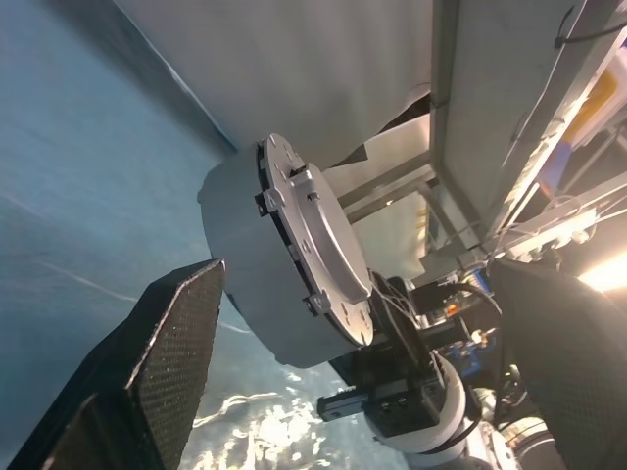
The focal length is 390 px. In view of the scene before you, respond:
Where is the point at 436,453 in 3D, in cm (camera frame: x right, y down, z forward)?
(7.8, 14.0, 24.6)

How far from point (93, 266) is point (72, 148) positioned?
99mm

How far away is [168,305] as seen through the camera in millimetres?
72

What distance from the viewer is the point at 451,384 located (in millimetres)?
235

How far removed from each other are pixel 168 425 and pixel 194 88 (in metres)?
0.688

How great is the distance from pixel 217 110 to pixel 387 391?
634 mm

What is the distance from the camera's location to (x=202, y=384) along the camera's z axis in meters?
0.087

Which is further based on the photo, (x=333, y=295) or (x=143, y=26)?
(x=143, y=26)

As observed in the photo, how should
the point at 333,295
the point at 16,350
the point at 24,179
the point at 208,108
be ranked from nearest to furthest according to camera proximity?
the point at 333,295, the point at 16,350, the point at 24,179, the point at 208,108

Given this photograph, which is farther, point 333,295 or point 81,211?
point 81,211

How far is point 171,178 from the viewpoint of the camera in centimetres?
40.0

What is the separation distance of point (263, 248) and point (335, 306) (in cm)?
3.1

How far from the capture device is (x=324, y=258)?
0.135m

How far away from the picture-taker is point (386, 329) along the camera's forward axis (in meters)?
0.198

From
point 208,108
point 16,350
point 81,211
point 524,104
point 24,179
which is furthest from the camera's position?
point 208,108

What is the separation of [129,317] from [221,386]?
22.0cm

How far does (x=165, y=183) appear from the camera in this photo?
37.7 cm

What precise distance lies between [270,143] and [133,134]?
0.283m

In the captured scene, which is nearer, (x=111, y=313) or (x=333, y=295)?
(x=333, y=295)

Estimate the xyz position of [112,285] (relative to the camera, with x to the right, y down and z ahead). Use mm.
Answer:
(-117, 28, 222)

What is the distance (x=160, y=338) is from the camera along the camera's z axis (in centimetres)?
6.7

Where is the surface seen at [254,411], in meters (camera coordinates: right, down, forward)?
(-0.047, 0.135, 0.296)

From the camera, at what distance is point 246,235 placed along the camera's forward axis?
122mm
